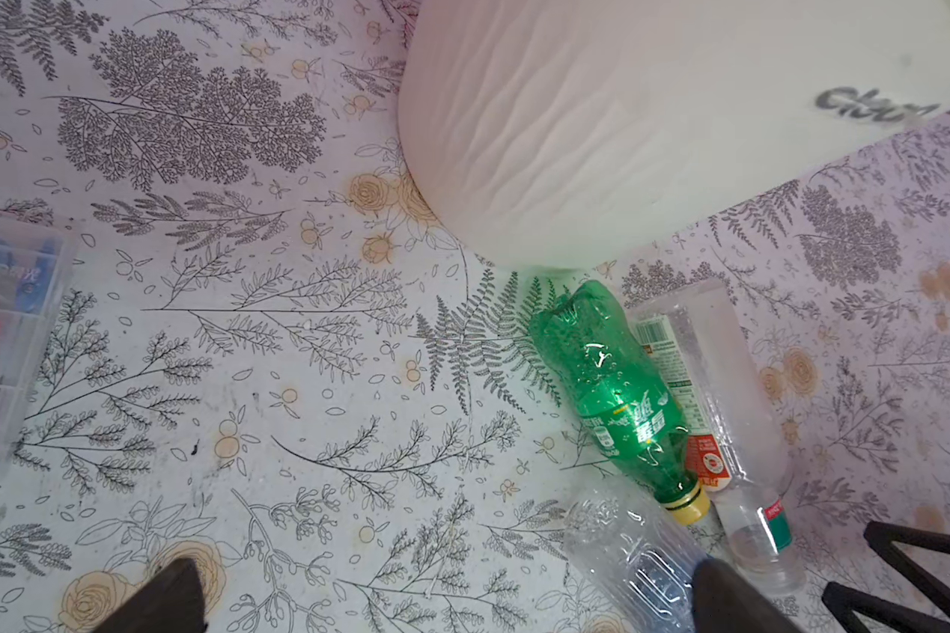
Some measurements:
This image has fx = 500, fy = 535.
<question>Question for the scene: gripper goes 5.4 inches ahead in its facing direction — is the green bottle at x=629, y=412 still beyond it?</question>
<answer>yes</answer>
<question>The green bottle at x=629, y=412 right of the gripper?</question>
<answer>yes</answer>
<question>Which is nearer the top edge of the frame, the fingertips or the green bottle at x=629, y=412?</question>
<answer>the green bottle at x=629, y=412</answer>
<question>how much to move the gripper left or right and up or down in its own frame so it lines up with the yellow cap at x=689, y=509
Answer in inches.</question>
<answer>6 inches to the right; 7 inches down</answer>
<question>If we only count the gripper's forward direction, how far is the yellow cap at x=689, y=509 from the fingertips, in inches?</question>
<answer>7 inches</answer>
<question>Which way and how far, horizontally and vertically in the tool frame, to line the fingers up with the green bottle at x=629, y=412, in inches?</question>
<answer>5 inches to the right; 4 inches down</answer>
